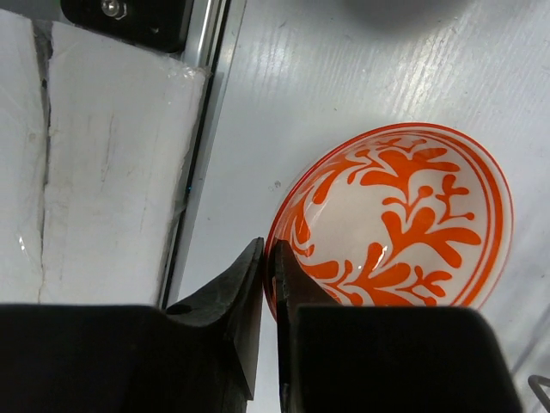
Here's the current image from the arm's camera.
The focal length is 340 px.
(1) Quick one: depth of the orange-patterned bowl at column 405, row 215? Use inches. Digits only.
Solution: 7.1
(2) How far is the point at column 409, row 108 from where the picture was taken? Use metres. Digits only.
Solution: 0.183
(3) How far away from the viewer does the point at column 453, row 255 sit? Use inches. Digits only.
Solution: 7.0
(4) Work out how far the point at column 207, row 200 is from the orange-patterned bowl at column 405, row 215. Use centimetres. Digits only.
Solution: 11.9
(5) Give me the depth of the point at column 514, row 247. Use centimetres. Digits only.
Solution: 19.6
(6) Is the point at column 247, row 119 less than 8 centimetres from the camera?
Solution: No.
